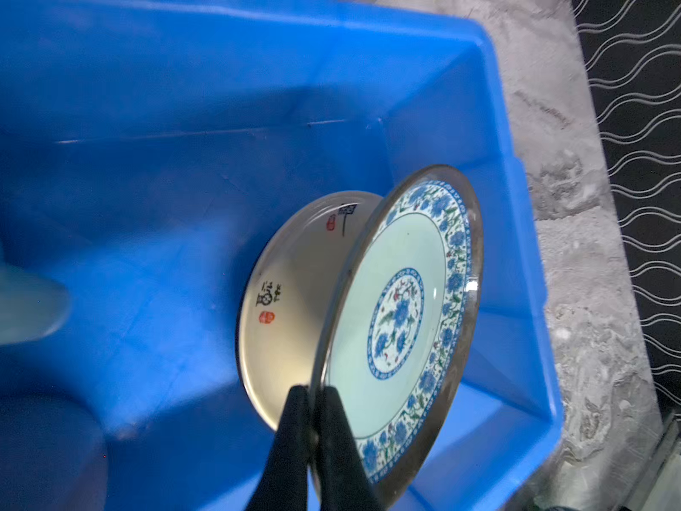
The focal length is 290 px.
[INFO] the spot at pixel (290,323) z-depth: 0.17 meters.
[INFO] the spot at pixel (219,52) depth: 0.11 meters.
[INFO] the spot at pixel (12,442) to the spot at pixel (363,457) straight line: 0.14 meters.
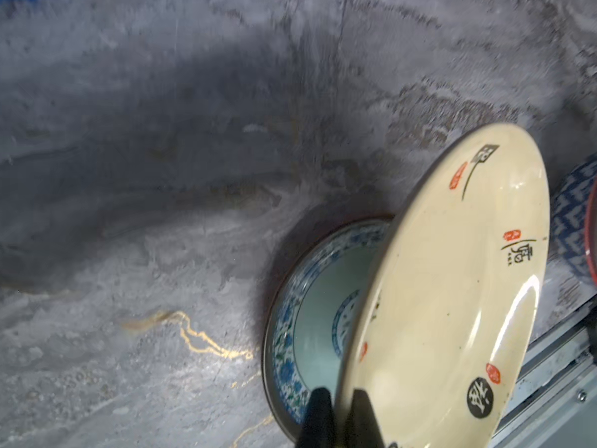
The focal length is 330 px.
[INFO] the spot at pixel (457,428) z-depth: 0.15 meters.
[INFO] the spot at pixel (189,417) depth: 0.21 meters.
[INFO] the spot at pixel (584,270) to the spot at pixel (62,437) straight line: 0.34 meters.
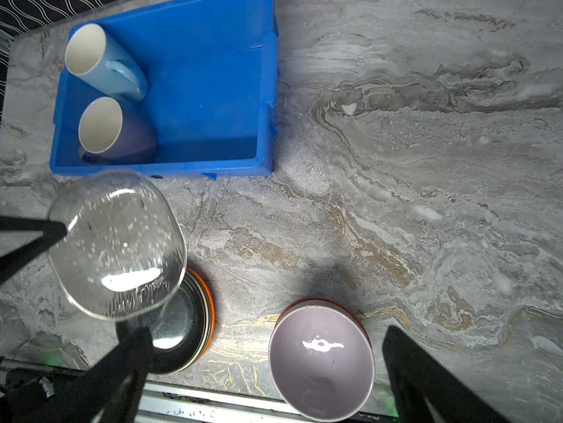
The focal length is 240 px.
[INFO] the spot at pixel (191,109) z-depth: 0.42 meters.
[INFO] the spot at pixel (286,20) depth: 0.40 meters.
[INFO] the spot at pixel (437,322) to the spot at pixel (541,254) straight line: 0.14 meters.
